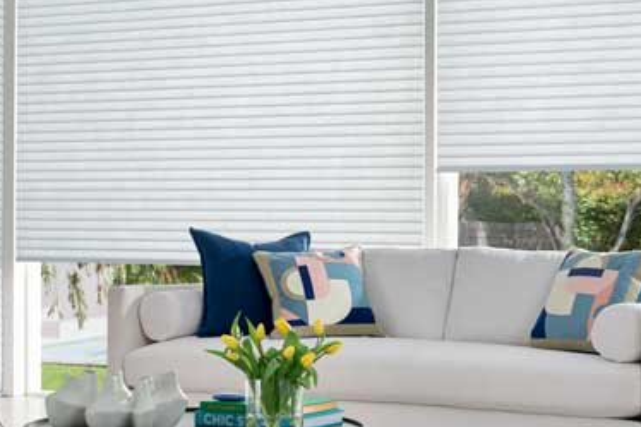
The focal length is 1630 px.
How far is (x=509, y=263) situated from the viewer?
6.50 meters

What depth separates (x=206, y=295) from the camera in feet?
21.8

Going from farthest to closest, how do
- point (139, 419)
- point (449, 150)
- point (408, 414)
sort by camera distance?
point (449, 150) → point (408, 414) → point (139, 419)

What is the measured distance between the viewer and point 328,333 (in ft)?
21.4

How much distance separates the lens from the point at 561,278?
6.23 meters

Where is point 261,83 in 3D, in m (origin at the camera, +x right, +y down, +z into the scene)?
(-0.30, -0.66, 8.26)

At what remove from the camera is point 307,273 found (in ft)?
21.7

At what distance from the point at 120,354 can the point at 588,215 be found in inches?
277

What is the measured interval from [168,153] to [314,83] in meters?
0.92

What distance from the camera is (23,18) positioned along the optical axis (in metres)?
8.98

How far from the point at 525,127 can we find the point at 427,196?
1.87 ft

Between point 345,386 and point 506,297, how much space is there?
80cm

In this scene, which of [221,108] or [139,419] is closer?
[139,419]

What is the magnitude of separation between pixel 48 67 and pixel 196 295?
2.67 meters

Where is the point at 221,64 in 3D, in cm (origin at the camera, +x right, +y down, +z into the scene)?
(-51, -76, 838)

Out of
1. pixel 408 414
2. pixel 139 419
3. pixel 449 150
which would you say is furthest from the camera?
pixel 449 150

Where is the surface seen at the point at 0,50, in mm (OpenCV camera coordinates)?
(-1763, -898, 8980)

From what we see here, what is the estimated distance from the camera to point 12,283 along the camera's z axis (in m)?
8.95

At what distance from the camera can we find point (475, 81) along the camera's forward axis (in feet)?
25.4

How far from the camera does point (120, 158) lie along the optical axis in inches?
341

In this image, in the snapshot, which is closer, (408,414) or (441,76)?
(408,414)

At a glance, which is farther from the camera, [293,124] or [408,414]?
[293,124]

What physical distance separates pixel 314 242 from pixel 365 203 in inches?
13.5
